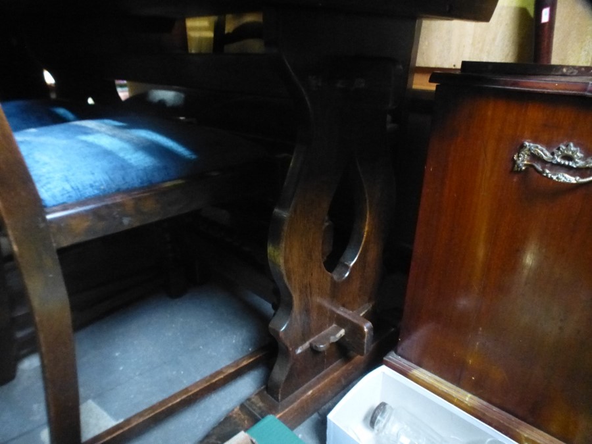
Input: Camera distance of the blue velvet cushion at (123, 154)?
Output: 0.866 m.
